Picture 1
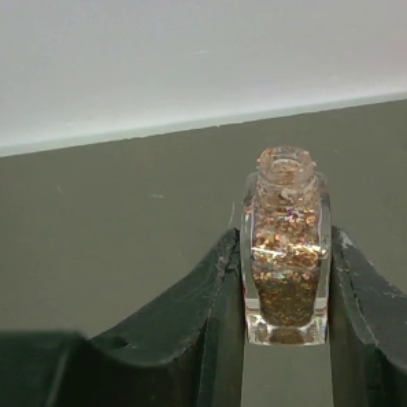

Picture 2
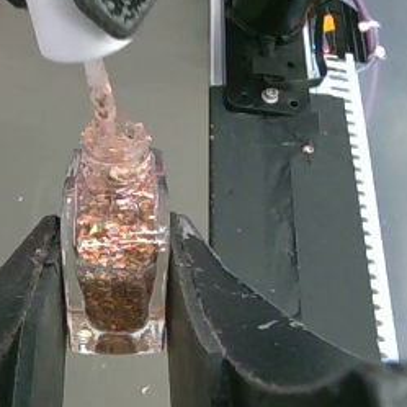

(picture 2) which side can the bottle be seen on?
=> Left.
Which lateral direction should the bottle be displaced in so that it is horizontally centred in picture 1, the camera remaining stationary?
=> Left.
